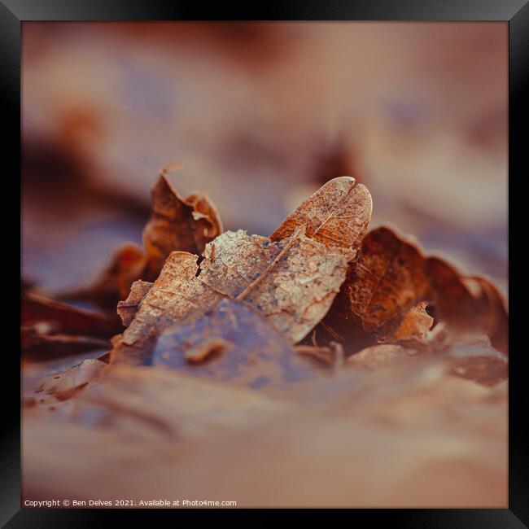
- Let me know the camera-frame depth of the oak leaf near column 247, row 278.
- roughly 0.173 m
